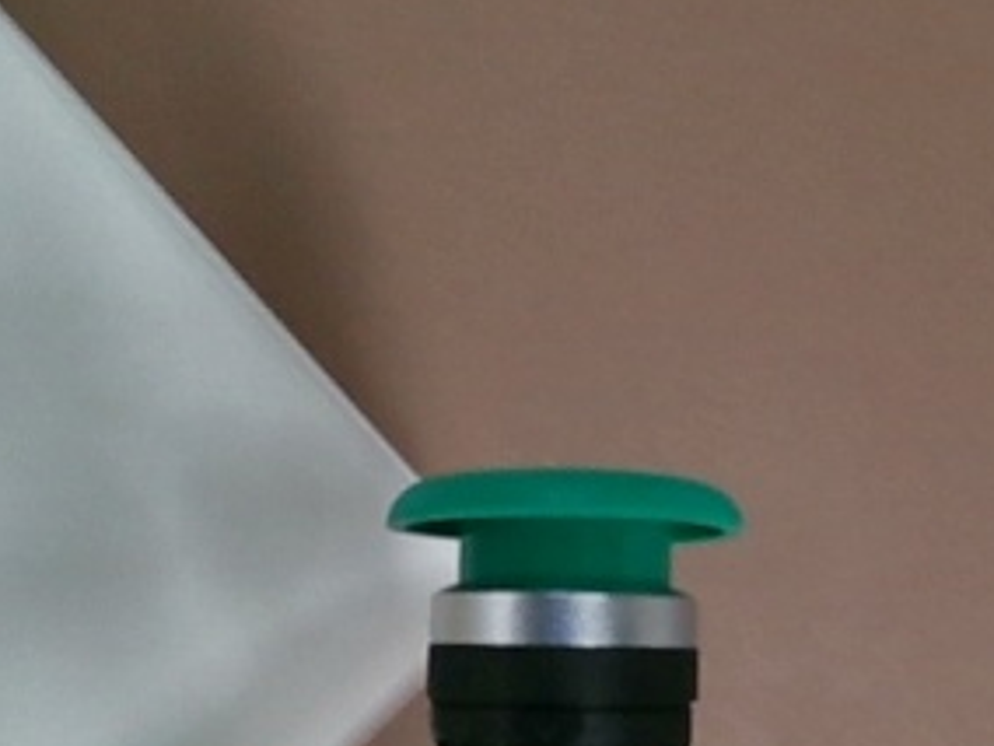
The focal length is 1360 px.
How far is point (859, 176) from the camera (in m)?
0.401
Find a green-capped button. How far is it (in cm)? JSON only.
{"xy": [568, 527], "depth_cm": 13.5}
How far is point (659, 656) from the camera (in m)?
0.134
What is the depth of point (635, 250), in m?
0.393
